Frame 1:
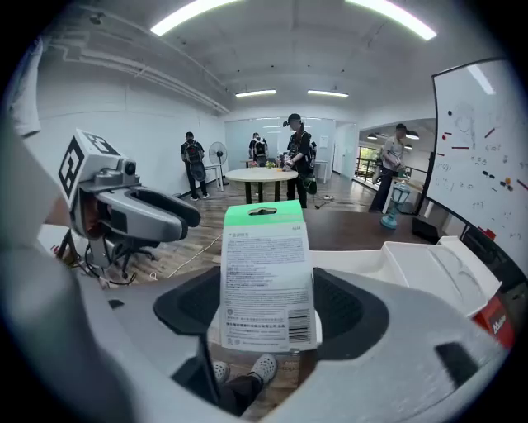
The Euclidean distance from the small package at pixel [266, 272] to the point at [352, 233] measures 0.42 metres.
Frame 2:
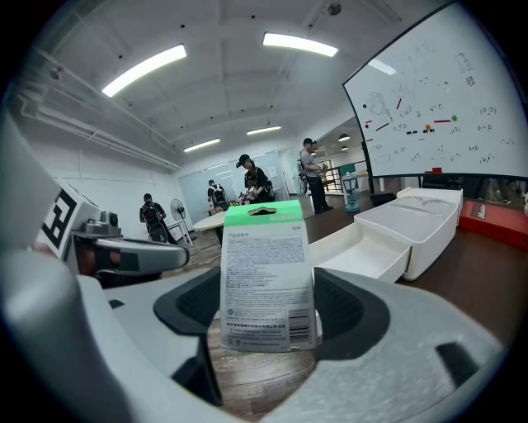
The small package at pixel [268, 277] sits 0.08 metres from the camera.
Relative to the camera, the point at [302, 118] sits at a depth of 3.97 metres.
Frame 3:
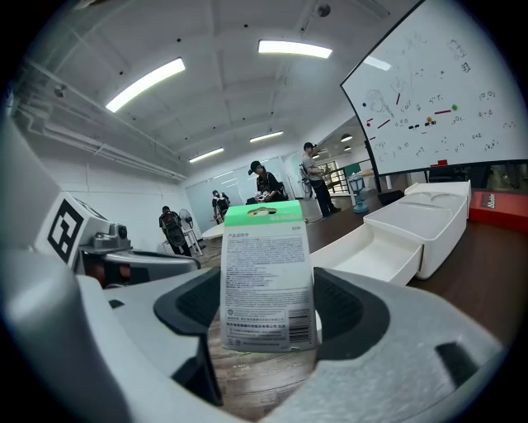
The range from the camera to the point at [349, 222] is 0.47 metres.
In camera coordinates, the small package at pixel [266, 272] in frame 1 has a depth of 0.08 metres.
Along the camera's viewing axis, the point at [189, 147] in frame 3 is 4.00 metres out.
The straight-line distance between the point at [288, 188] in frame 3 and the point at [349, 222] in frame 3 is 4.72 metres.
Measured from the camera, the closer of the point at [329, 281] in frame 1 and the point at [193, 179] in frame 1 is the point at [329, 281] in frame 1.
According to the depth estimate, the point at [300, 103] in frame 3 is 3.51 metres from the camera.
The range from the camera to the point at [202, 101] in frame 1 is 2.84 metres.
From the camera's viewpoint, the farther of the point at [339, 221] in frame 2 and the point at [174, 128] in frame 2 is the point at [174, 128] in frame 2.
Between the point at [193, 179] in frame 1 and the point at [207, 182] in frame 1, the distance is 1.45 metres.
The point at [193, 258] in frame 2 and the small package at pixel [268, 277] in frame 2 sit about 2.78 metres from each other.
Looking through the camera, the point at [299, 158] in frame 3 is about 5.21 metres away.
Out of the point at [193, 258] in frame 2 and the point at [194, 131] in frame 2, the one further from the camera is the point at [194, 131] in frame 2.
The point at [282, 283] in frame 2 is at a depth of 0.08 metres.
